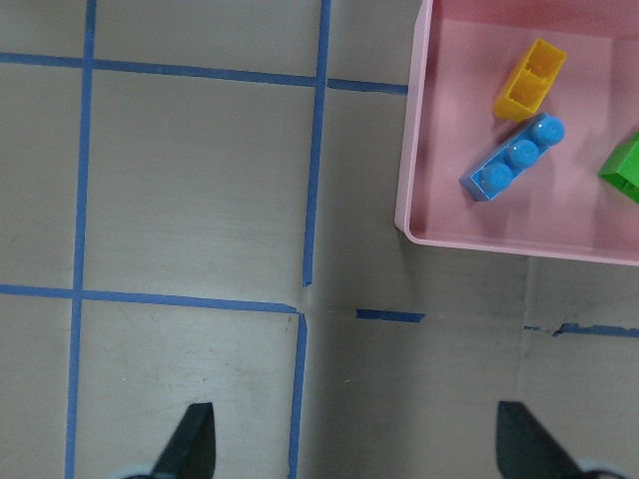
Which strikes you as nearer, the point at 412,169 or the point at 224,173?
the point at 412,169

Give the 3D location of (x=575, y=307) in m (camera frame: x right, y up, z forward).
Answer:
(0.269, -0.076, 0.506)

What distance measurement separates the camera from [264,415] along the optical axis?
0.508 meters

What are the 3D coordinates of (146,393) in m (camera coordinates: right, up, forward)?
(-0.196, -0.168, 0.504)

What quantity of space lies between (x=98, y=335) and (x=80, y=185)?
0.526ft

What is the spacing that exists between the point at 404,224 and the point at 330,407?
0.234 meters

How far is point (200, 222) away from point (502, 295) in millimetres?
331

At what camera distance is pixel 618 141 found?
1.599ft

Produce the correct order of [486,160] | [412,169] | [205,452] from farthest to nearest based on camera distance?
[486,160] > [412,169] > [205,452]

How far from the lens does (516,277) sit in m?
0.501

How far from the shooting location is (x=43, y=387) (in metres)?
0.502

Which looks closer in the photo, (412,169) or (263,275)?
(412,169)

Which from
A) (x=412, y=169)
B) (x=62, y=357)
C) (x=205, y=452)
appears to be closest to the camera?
(x=205, y=452)

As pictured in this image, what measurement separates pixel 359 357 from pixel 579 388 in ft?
0.809

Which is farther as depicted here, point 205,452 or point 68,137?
point 68,137

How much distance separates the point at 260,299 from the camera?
1.632 feet

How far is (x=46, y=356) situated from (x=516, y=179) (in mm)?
534

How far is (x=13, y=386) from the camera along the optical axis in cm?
50.1

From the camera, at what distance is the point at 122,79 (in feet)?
1.550

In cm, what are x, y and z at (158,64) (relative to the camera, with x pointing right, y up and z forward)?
(-17.2, 17.6, 47.3)

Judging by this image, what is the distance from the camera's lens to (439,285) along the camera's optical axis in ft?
1.640

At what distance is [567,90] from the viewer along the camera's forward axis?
1.576 ft

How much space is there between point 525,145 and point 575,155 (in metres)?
0.090
